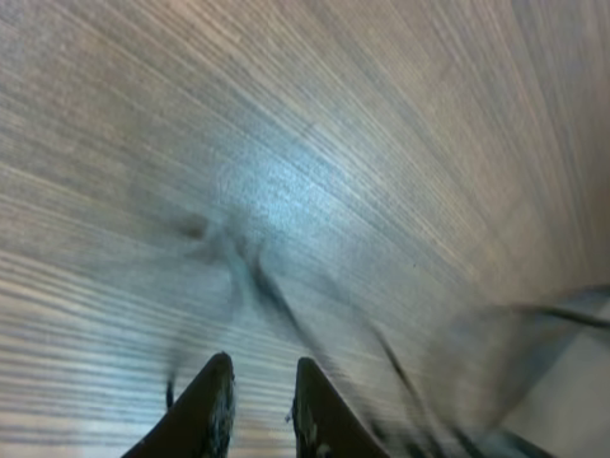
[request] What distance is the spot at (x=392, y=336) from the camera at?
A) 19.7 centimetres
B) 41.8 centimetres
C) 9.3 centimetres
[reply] B) 41.8 centimetres
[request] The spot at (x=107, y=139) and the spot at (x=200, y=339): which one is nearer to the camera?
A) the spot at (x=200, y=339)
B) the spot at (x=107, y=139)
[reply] B) the spot at (x=107, y=139)
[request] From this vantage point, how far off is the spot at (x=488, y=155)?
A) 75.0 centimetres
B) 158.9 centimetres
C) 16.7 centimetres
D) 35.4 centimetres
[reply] D) 35.4 centimetres
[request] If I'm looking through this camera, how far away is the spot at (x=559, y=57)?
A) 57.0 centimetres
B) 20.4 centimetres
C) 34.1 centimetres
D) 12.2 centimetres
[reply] C) 34.1 centimetres
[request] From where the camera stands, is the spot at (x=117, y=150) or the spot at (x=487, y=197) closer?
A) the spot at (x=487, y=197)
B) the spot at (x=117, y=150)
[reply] B) the spot at (x=117, y=150)
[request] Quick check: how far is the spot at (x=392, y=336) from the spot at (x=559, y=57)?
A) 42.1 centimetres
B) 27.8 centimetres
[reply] B) 27.8 centimetres
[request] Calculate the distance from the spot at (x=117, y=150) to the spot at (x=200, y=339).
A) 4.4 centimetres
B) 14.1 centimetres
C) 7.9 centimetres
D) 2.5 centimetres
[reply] B) 14.1 centimetres
